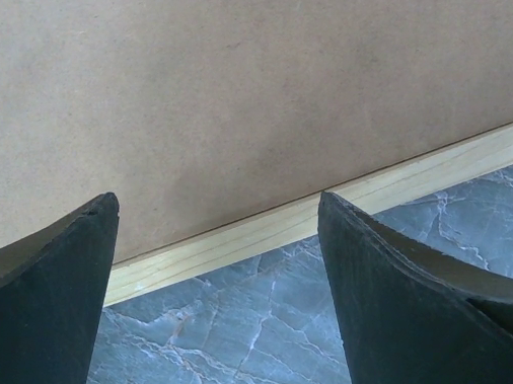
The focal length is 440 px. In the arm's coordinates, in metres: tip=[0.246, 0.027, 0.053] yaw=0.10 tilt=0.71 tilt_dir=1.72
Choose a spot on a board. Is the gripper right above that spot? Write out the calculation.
Board: pixel (211, 61)
Spot straight below the gripper: (220, 175)
Offset right in the image ~ -0.004 m
Offset up in the image ~ 0.048 m
Image right, in the arm's axes = (cos(yaw), sin(yaw)) = (cos(0.10), sin(0.10)) = (0.995, 0.100)
Image up, in the arm's axes = (-sin(yaw), cos(yaw)) = (-0.100, 0.995)
Move = offset right * image right + offset up * image up = -0.004 * (0.995, 0.100) + 0.048 * (-0.100, 0.995) = (-0.009, 0.047) m
New position = tip + move = (0.246, 0.027) + (-0.009, 0.047) = (0.237, 0.074) m
Distance to move = sqrt((-0.009)**2 + 0.047**2) = 0.048 m
Lined up (within 0.02 m)? 0.048 >= 0.02, so no
